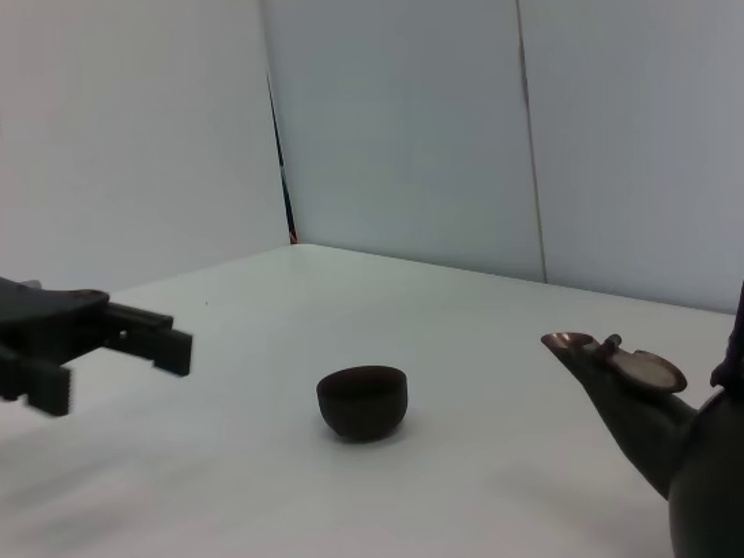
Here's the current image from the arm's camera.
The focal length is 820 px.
the cup seen at (363, 401) width = 1.9 inches.
the cup seen at (363, 401) observed depth = 17.5 inches.
